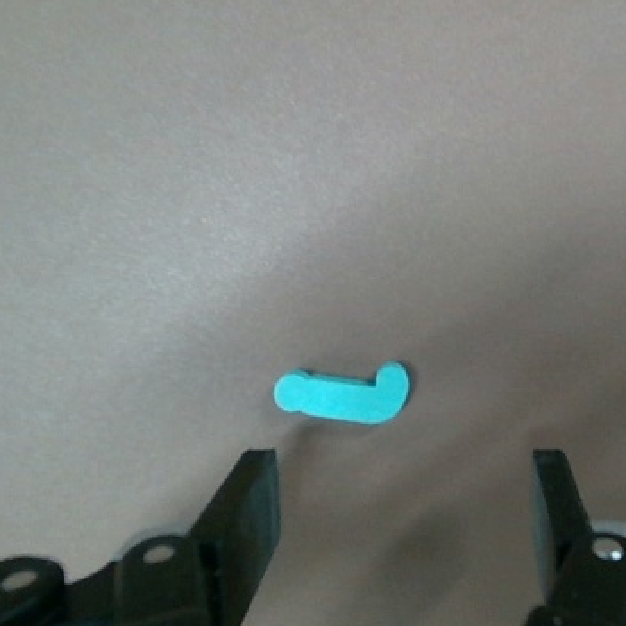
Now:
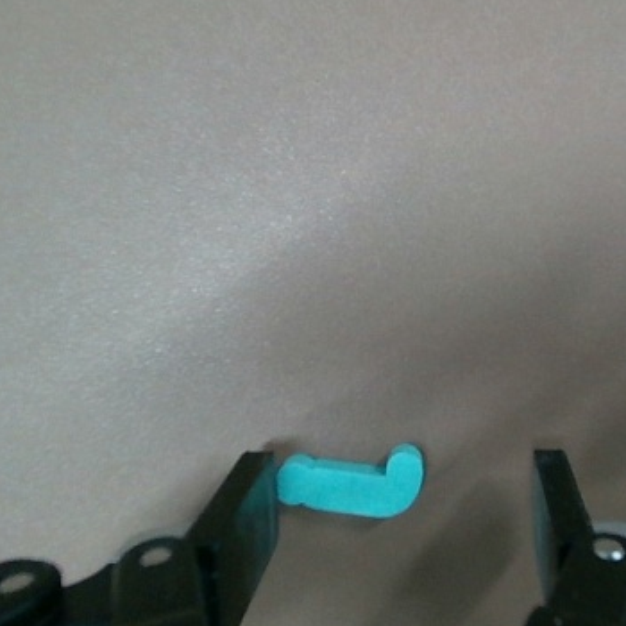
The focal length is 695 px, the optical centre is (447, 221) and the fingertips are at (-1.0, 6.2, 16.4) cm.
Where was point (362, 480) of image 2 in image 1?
[353, 390]
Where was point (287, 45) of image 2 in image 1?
[289, 0]
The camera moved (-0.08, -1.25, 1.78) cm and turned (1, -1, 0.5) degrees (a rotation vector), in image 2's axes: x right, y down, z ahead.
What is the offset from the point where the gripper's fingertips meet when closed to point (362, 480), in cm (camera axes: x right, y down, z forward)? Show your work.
Same point in image 1: (353, 390)
Lens distortion: small
With the camera's turn undone = (353, 390) rotated by (-1, 1, -0.5) degrees = (366, 403)
Shift in y = 403 − 480 = -77 px
Pixels from centre = 403 − 221 = 182 px
Depth = (focal length × move down − pixels from centre × move ahead) / shift = (695 × (-1.25) − 182 × 1.78) / (-77) = (-868.75 − 323.96) / (-77) = -1192.71 / (-77) = 15.5 cm
Right of the camera = (x − centre x) × depth / focal length = (362 − 447) × 15.5 / 695 = -1.9 cm
Down from the camera = (y − centre y) × depth / focal length = (480 − 221) × 15.5 / 695 = 5.8 cm
From the fingertips = (right, down, depth) − fingertips = (-1.9, 5.8, 15.5) − (-1.0, 6.2, 16.4) = (-0.9, -0.4, -0.9) cm
Is that point where the fingertips would close? yes
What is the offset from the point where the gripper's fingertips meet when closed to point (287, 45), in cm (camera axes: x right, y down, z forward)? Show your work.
Same point in image 1: (289, 0)
Lens distortion: small
With the camera's turn undone = (289, 0) rotated by (-1, 1, -0.5) degrees = (301, 15)
Shift in y = 15 − 45 = -30 px
Pixels from centre = 15 − 221 = -206 px
Depth = (focal length × move down − pixels from centre × move ahead) / shift = (695 × (-1.25) − (-206) × 1.78) / (-30) = (-868.75 − (-366.68)) / (-30) = -502.07 / (-30) = 16.7 cm
Right of the camera = (x − centre x) × depth / focal length = (287 − 447) × 16.7 / 695 = -3.8 cm
Down from the camera = (y − centre y) × depth / focal length = (45 − 221) × 16.7 / 695 = -4.2 cm
From the fingertips = (right, down, depth) − fingertips = (-3.8, -4.2, 16.7) − (-1.0, 6.2, 16.4) = (-2.8, -10.4, 0.3) cm
Is that point where the fingertips would close? no
